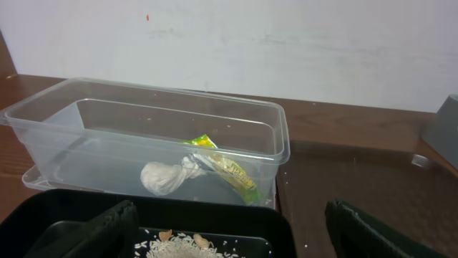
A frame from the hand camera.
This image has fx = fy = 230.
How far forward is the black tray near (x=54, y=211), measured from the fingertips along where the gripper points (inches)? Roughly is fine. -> About 5 in
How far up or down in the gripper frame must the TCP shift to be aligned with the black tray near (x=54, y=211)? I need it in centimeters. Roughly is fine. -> 12 cm down
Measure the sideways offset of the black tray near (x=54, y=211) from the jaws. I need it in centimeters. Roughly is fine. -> 20 cm left
